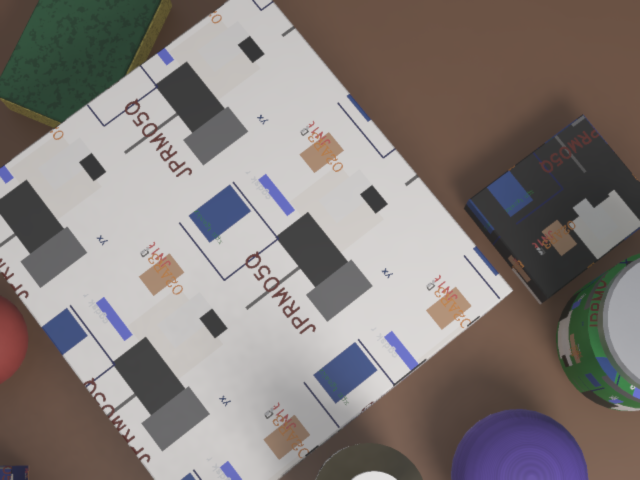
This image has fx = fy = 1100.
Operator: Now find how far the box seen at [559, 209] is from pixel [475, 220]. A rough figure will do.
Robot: 5 cm.
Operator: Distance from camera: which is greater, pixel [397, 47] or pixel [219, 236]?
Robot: Pixel [397, 47].
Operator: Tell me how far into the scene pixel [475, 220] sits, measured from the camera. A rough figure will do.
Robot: 67 cm.
